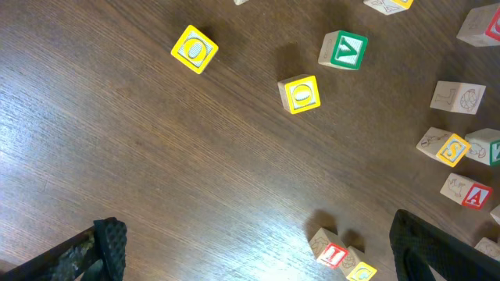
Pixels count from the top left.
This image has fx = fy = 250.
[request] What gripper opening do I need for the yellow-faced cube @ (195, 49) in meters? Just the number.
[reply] 0.031
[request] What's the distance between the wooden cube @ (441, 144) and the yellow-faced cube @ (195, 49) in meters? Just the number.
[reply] 0.277
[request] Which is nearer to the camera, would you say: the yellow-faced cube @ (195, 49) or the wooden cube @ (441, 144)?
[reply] yellow-faced cube
